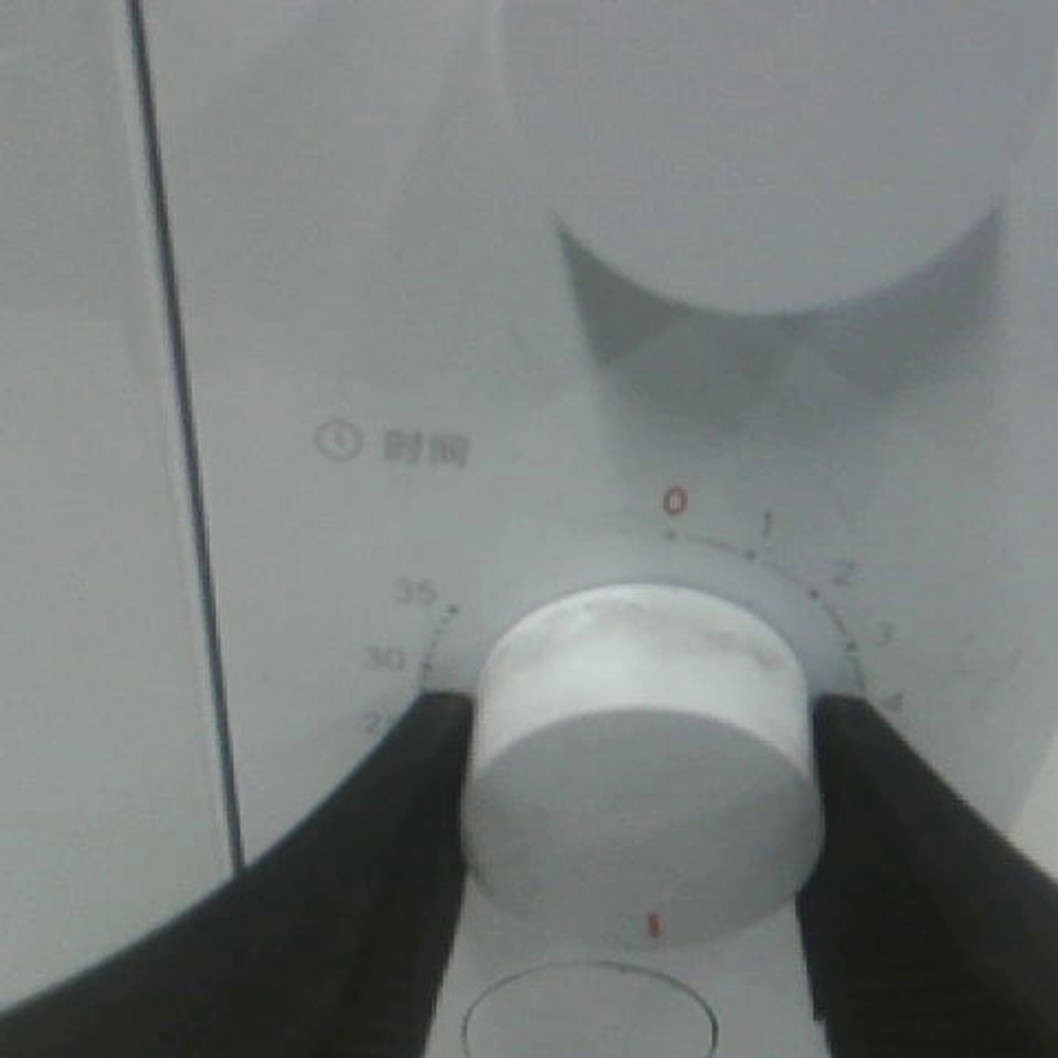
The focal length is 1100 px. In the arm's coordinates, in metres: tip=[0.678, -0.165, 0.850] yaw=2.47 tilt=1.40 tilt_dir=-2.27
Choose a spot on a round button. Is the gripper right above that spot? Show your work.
Round button: at (591, 1028)
Where the gripper would land: (638, 775)
Error right in the image: about 0.001 m
Error up in the image: about 0.007 m, ignoring height (the point only appears below the landing spot because of the viewpoint)
Image right, in the arm's axes = (cos(yaw), sin(yaw)) = (cos(2.47), sin(2.47)) = (-0.783, 0.622)
Image up, in the arm's axes = (-sin(yaw), cos(yaw)) = (-0.622, -0.783)
Move = error right * image right + error up * image up = 0.001 * (-0.783, 0.622) + 0.007 * (-0.622, -0.783) = (-0.005, -0.005) m
Target = tip + move = (0.678, -0.165) + (-0.005, -0.005) = (0.673, -0.170) m
Length of the move = sqrt((-0.005)^2 + (-0.005)^2) = 0.007 m
Lined up (within 0.02 m)? 0.007 < 0.02, so yes
